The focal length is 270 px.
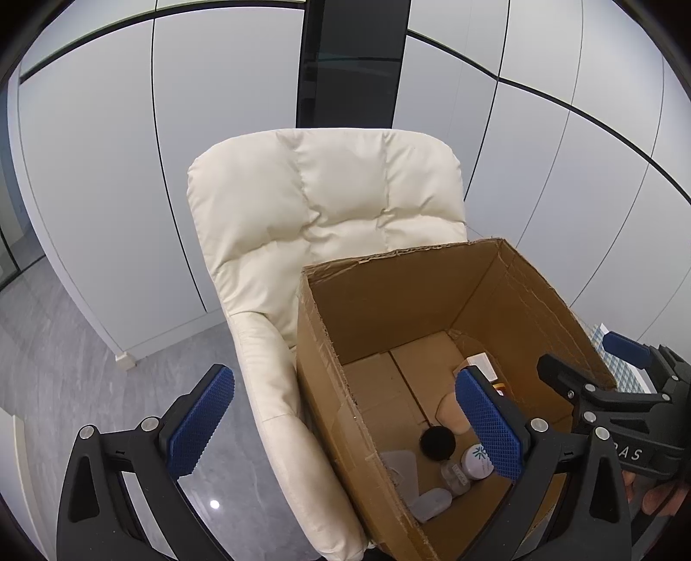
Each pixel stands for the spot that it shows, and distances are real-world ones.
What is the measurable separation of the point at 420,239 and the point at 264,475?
0.726 m

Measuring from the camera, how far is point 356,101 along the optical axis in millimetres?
664

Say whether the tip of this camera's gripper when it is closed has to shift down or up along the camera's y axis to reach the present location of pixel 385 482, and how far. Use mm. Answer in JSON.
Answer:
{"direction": "down", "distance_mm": 74}

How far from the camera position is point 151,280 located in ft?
2.114

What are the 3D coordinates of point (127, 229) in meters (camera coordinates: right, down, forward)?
(-0.563, -0.163, 0.507)

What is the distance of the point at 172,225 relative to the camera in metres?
0.594

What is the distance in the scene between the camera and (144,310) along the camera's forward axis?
683 millimetres

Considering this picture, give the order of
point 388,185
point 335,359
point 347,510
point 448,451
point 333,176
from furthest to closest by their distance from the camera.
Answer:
point 388,185 > point 333,176 > point 448,451 > point 347,510 > point 335,359

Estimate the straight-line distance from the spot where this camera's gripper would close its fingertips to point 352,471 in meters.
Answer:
0.122

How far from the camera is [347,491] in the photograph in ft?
0.718

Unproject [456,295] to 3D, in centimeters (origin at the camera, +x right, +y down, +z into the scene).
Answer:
(17.3, 0.6, 38.1)

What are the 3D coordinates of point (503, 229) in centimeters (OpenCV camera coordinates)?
(92.4, -36.0, 129.7)

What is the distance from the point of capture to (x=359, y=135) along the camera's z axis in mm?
404

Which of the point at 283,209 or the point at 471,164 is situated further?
the point at 471,164

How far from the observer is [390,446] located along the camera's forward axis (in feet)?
1.035

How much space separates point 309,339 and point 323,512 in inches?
6.35

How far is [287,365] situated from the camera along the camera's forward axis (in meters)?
0.304

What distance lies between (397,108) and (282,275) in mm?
782

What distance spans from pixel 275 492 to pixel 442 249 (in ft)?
2.381

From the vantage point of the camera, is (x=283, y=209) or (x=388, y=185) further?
(x=388, y=185)

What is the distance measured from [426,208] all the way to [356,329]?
0.965 feet

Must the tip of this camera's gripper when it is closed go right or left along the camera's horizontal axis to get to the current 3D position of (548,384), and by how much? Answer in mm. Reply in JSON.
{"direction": "right", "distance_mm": 126}

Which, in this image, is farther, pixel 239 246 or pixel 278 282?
pixel 278 282

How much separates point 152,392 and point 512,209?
1.857 metres

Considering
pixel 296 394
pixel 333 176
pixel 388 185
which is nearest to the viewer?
pixel 296 394

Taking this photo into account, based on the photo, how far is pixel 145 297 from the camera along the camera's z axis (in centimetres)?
65.7

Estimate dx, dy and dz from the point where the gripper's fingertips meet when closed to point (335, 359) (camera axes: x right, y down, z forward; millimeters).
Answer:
(-5, 10, 40)
